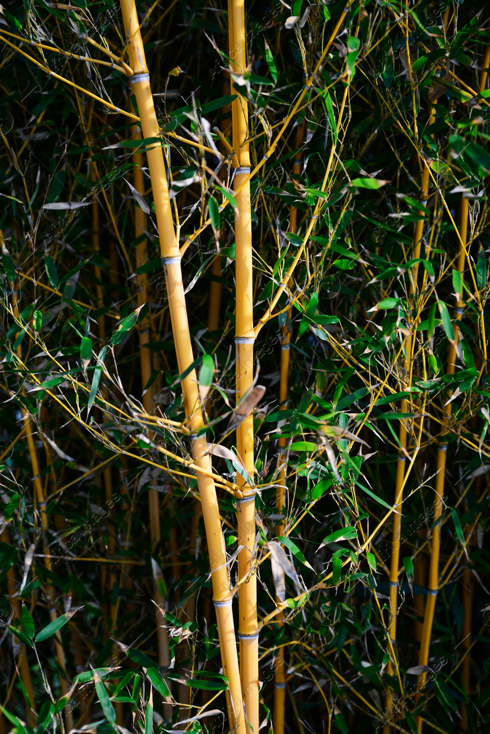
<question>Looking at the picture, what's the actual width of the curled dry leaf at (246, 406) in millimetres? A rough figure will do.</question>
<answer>18</answer>
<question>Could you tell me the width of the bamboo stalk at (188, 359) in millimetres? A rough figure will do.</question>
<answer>21</answer>
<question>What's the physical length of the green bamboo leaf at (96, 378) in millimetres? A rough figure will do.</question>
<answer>98</answer>
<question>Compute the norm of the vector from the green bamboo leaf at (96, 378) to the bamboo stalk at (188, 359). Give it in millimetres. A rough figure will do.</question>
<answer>127</answer>
